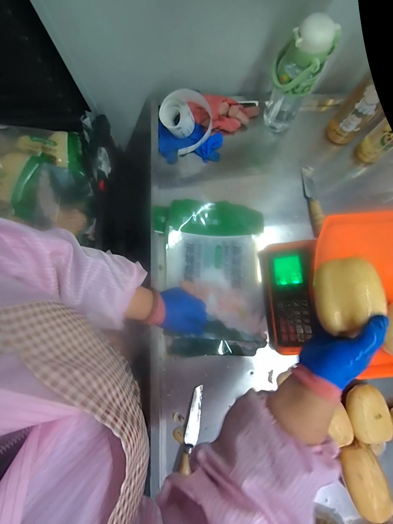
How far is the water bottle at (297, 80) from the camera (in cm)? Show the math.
Endpoints: (327, 14), (265, 125)
Real size ≈ 27.5 cm
Apparent size = √((327 - 265)² + (125 - 14)²) = 127 px
Focal length ≈ 240 px
Depth = focal length × real size / apparent size = 240 × 27.5 / 127 = 52.0 cm
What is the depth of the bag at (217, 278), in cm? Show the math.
Endpoints: (211, 202), (211, 356)
Real size ≈ 34.1 cm
Apparent size = 356 - 202 = 154 px
Depth = focal length × real size / apparent size = 240 × 34.1 / 154 = 53.1 cm
